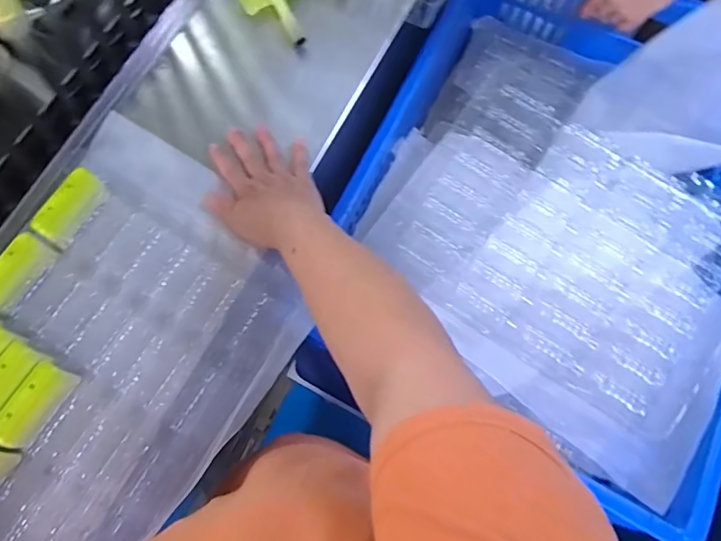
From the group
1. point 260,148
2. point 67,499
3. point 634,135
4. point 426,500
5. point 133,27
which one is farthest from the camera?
point 634,135

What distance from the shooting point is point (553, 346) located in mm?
585

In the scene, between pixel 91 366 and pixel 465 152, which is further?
pixel 465 152

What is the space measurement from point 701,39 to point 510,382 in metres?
0.514

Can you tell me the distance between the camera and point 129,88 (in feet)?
1.885

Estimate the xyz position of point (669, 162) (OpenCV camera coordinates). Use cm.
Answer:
(42.7, -15.1, 77.8)

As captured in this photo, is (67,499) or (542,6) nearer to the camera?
(67,499)

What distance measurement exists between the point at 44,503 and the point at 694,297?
2.208ft

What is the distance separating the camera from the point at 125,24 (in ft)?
1.977

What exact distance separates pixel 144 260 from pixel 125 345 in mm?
83

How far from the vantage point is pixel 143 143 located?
538 millimetres

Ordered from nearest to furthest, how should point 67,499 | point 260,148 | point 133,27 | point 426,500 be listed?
point 426,500
point 67,499
point 260,148
point 133,27

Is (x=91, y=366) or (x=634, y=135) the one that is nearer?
(x=91, y=366)

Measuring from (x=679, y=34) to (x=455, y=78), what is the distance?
0.302 meters

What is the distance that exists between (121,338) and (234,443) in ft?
0.465

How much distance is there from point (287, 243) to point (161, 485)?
0.778ft

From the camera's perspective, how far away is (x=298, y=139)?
0.575 meters

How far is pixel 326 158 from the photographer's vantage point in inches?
23.18

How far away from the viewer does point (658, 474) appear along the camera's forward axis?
22.86 inches

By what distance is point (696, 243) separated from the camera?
2.035ft

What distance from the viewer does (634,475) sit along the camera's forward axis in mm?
594

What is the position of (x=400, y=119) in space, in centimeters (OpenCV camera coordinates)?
(4.8, -18.9, 66.9)

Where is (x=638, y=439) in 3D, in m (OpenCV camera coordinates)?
(0.296, 0.181, 0.597)
